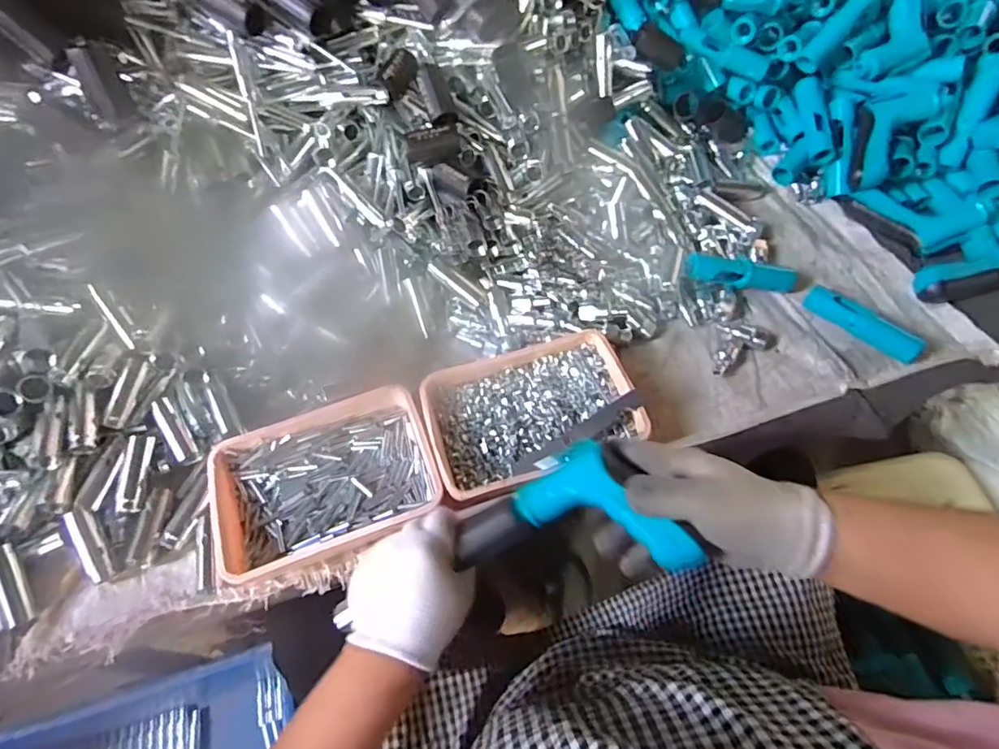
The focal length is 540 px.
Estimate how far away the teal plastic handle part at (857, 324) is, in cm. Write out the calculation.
Endpoints: (806, 292), (922, 357)
Real span ≈ 14.3 cm
Apparent span = √((922 − 806)² + (357 − 292)²) = 133 px
Depth = focal length × real span / apparent span = 540 × 14.3 / 133 = 58.1 cm
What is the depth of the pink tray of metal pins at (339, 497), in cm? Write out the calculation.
Endpoints: (211, 523), (431, 448)
Real span ≈ 22.0 cm
Apparent span = √((431 − 211)² + (523 − 448)²) = 232 px
Depth = focal length × real span / apparent span = 540 × 22.0 / 232 = 51.2 cm
